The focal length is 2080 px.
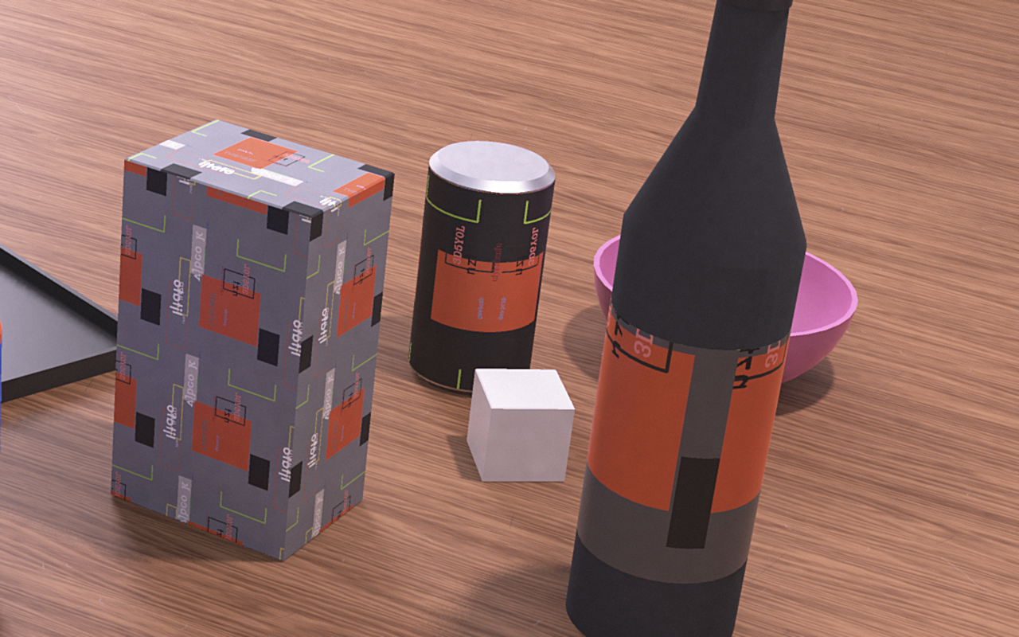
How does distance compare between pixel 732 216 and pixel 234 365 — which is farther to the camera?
pixel 234 365

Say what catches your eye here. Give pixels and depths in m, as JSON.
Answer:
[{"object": "can", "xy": [479, 262], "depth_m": 1.067}, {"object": "block", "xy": [520, 425], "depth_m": 1.011}]

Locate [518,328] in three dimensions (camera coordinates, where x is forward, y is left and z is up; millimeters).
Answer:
(1093, -5, -5)

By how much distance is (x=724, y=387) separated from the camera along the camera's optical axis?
84.2 cm

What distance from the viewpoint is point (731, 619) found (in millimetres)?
909

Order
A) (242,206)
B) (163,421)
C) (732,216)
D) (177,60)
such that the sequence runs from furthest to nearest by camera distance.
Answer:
1. (177,60)
2. (163,421)
3. (242,206)
4. (732,216)

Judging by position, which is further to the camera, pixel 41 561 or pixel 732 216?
pixel 41 561

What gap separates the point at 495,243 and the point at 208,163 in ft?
0.668

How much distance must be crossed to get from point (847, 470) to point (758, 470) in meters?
0.211

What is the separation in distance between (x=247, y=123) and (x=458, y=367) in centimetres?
41.3

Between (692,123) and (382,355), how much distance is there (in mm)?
353

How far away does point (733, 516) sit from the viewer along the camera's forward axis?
0.875 meters

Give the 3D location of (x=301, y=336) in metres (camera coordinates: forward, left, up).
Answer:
(0.886, 0.089, -0.008)

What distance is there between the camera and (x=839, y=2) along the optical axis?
1.908m

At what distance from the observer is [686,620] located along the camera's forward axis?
88.9 cm

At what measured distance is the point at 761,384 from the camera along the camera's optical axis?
85.1 centimetres

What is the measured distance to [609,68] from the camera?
5.406ft

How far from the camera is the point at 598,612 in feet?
2.946
